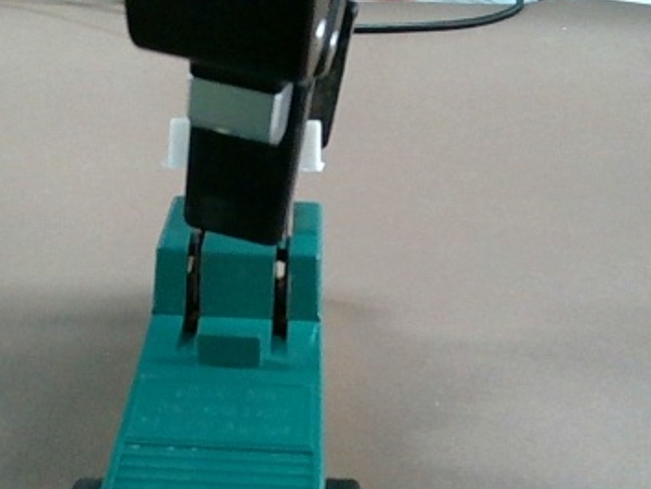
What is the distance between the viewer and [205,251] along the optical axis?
0.17m

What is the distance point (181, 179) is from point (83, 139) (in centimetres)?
6.8

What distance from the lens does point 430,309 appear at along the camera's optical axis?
0.24 metres

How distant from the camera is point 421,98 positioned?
0.40 m

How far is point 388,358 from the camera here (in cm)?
21.4

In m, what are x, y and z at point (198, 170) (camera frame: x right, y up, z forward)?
(-0.026, 0.015, 0.145)

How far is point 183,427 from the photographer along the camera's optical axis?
14.5 cm

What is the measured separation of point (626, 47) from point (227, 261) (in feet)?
1.35

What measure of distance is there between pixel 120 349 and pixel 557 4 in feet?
1.62

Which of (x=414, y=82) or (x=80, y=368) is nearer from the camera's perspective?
(x=80, y=368)

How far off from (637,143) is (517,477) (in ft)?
0.76

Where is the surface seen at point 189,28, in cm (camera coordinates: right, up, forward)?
(-2.3, 3.6, 12.1)

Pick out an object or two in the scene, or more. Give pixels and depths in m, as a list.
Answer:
- load switch [216,441]: 0.142 m

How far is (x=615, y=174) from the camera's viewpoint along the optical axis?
0.33 m

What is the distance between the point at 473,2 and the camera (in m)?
0.58

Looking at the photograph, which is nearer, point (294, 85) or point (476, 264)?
point (294, 85)

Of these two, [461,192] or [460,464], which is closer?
[460,464]

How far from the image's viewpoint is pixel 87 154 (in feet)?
1.07
